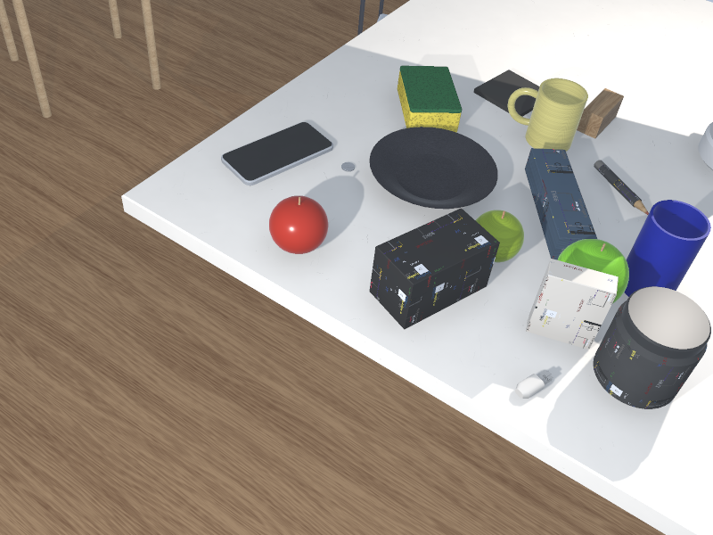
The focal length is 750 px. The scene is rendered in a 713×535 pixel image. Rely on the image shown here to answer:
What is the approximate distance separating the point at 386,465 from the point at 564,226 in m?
0.948

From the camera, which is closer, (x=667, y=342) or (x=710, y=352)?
(x=667, y=342)

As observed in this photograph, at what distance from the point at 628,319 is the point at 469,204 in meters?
0.279

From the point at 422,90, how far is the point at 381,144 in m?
0.125

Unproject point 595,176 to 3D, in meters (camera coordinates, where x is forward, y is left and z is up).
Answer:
(1.036, -0.331, 0.125)

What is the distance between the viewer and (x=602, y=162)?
1.038m

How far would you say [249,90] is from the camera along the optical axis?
266.6 cm

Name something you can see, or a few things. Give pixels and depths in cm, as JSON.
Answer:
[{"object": "plate", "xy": [433, 168], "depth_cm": 101.5}, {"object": "sponge", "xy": [429, 97], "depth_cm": 106.6}, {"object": "mug", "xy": [550, 114], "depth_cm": 102.3}, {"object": "box", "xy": [571, 303], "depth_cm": 78.3}]

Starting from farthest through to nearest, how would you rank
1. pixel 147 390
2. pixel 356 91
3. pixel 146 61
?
pixel 146 61 → pixel 147 390 → pixel 356 91

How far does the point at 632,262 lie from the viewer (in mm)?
863

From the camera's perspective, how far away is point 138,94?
2.594 m

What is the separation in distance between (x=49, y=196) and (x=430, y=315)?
1710 millimetres

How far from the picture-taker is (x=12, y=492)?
5.173 ft

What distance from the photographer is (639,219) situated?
38.62 inches

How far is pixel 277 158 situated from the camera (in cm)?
99.6

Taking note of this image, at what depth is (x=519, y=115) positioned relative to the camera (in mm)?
1078

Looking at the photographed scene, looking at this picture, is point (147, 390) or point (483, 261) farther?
point (147, 390)

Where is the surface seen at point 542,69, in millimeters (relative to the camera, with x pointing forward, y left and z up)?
(1221, -303, 322)
